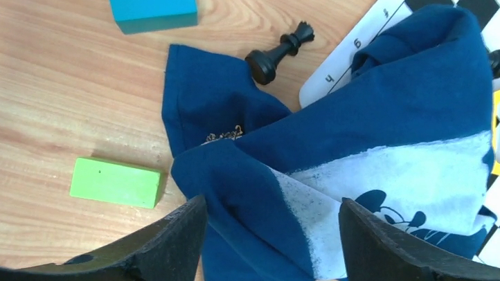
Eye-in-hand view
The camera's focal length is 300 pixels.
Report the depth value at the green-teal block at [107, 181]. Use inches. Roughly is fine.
7 inches.
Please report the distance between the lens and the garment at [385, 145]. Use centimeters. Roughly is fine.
18 centimeters.
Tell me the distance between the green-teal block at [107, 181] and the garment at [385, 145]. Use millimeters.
173 millimeters.
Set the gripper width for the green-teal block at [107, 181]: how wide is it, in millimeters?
25 millimeters.
